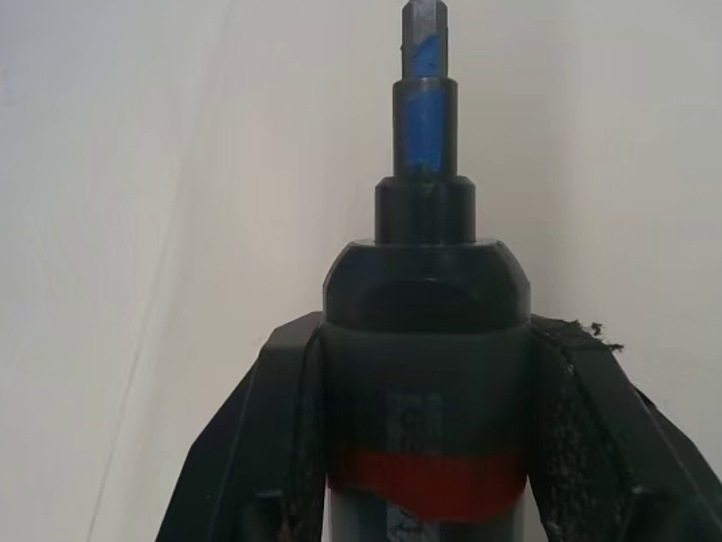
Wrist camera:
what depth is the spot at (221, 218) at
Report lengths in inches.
Looks like 7.7 inches.

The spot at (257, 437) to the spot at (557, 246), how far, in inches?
Close to 4.2 inches.

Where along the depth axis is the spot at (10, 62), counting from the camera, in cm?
The spot at (10, 62) sits about 26.6 centimeters away.

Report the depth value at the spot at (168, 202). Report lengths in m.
Roughly 0.206 meters.

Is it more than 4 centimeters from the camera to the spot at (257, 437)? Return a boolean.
true

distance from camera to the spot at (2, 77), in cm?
Close to 26.6 centimeters.

